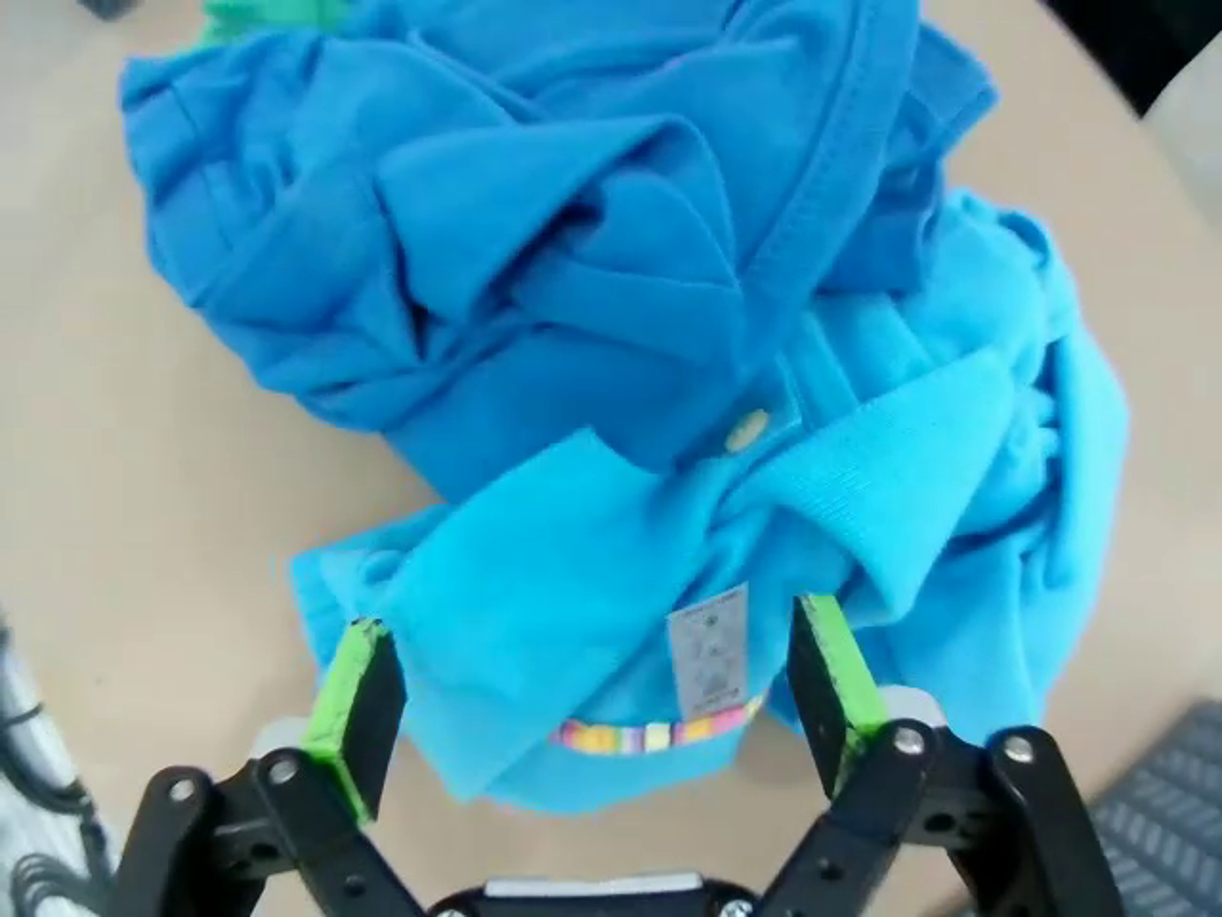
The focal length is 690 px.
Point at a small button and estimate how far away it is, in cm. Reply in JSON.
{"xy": [745, 430], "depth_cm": 13.8}
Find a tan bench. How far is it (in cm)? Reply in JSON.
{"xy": [115, 440], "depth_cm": 25.1}
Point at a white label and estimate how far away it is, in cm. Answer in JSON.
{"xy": [711, 652], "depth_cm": 13.9}
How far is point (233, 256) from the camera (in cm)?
15.8
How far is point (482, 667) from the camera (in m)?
0.138
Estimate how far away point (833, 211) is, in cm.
12.5
